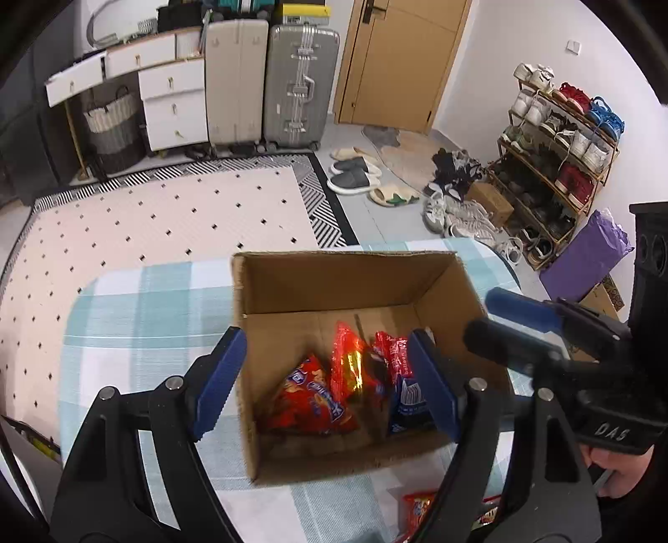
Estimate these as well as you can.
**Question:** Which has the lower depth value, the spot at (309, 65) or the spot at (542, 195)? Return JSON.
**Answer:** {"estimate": "spot at (309, 65)"}

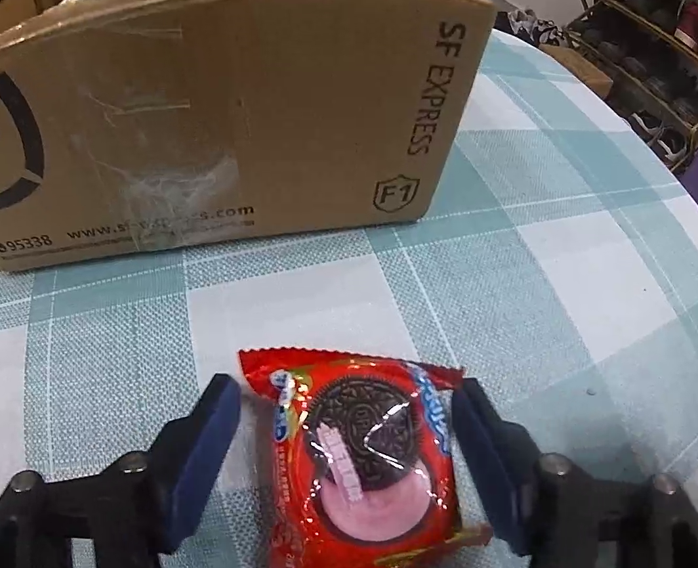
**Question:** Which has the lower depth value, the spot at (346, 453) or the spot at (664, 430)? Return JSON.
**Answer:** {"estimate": "spot at (346, 453)"}

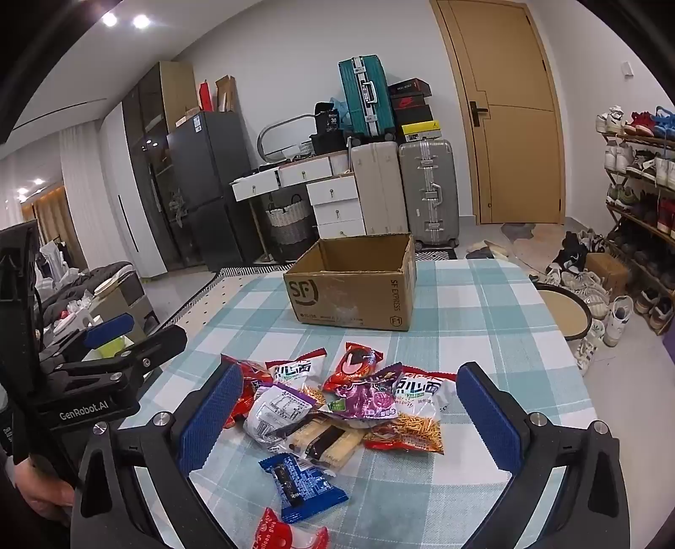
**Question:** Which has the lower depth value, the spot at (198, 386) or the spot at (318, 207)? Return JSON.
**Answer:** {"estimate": "spot at (198, 386)"}

